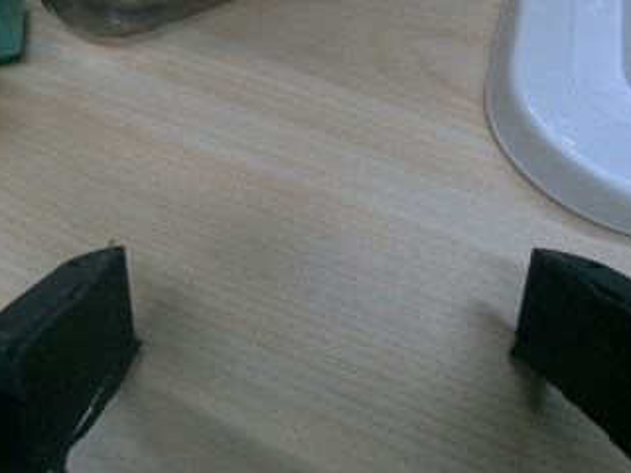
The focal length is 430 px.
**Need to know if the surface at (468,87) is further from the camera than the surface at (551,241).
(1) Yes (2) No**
(1)

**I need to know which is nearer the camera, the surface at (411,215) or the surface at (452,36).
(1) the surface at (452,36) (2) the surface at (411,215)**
(2)

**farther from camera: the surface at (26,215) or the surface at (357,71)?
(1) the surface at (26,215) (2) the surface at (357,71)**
(2)

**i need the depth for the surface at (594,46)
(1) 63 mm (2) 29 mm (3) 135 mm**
(3)

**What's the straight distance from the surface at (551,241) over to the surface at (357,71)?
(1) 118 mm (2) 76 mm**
(2)

